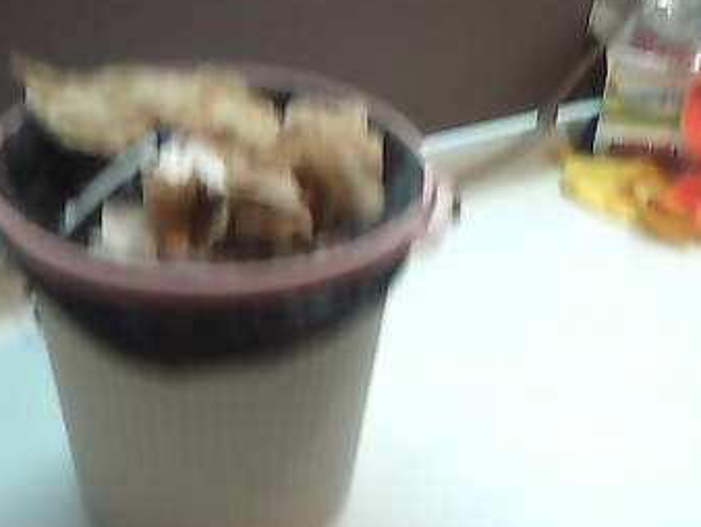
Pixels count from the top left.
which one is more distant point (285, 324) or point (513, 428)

Point (513, 428).

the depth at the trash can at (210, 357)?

About 455 mm.

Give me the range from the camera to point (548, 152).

About 1138 mm.

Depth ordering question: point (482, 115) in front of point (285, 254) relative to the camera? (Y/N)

N.

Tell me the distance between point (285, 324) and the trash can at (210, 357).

About 45 mm.

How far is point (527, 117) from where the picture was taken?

About 1163 mm.

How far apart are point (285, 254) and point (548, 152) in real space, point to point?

About 724 mm.

